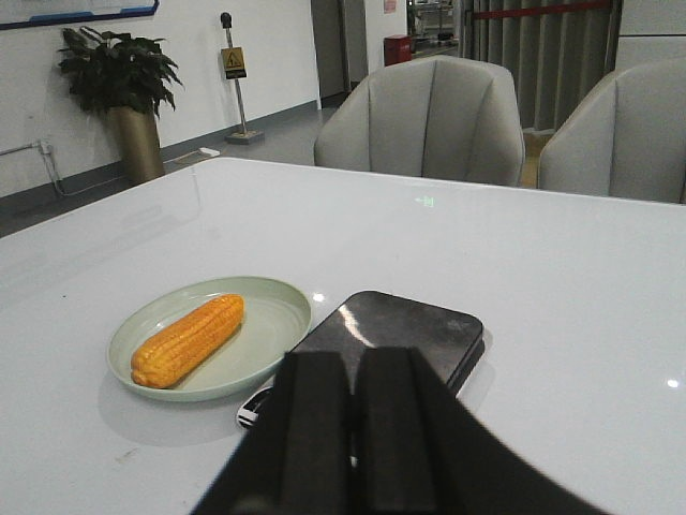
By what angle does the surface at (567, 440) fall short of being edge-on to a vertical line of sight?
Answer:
90°
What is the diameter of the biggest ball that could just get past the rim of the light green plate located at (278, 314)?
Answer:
19.4 cm
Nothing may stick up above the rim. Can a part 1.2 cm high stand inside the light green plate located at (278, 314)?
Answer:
yep
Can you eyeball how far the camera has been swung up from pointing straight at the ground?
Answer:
64°
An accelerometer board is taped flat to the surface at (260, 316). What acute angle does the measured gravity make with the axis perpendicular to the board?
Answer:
3°
